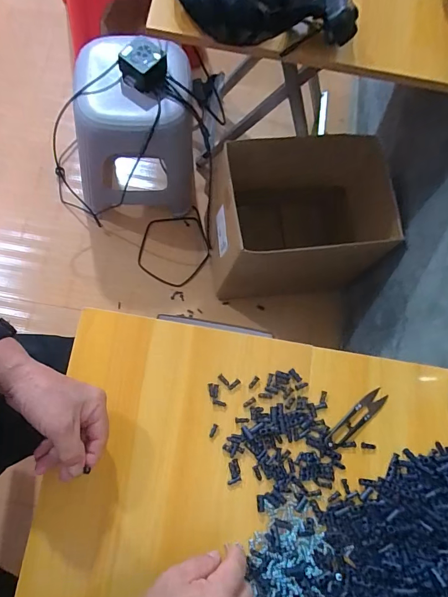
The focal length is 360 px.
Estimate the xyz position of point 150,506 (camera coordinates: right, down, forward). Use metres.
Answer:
(-0.087, 0.242, 0.382)

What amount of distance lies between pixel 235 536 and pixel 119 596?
14.0 centimetres

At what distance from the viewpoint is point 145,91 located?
0.885m

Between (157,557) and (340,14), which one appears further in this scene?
(340,14)

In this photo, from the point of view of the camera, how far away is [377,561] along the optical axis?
0.389 meters

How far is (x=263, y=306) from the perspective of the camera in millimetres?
1058

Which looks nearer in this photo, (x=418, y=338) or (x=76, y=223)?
(x=418, y=338)

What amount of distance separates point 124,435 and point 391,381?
1.111ft

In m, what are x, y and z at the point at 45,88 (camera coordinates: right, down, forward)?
(-0.613, -0.689, 1.237)

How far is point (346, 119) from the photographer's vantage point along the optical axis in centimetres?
139.4

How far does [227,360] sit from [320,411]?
0.418ft

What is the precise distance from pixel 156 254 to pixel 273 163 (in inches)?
15.07

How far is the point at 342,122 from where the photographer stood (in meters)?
1.406

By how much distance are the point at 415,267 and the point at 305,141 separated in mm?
379

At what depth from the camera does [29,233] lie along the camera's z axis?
1022 mm

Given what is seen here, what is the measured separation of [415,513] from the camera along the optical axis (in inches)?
16.62

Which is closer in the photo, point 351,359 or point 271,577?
point 271,577

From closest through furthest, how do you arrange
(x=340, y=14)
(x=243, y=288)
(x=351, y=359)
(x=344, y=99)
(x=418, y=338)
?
(x=351, y=359) < (x=340, y=14) < (x=418, y=338) < (x=243, y=288) < (x=344, y=99)

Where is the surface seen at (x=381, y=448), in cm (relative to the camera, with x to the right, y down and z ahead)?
(18.1, 18.4, 45.0)

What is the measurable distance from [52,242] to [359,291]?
85.7 centimetres

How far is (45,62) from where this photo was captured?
1329 millimetres

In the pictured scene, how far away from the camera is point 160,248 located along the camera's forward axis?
1068 millimetres

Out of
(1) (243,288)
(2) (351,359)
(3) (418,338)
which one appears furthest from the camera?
(1) (243,288)
